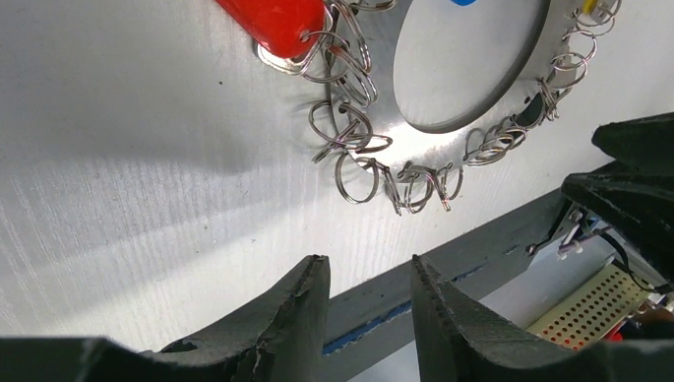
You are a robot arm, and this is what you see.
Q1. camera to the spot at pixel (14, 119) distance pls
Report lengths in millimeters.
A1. Around 107 mm.

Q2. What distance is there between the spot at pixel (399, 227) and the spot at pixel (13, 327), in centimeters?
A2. About 17.1 cm.

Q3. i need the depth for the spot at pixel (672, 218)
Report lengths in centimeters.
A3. It's roughly 15.2 cm from the lens.

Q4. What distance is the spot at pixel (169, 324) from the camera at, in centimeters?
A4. Somewhere near 17.7 cm.

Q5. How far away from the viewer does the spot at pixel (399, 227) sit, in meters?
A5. 0.240 m, roughly.

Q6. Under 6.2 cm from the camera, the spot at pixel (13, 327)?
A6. no

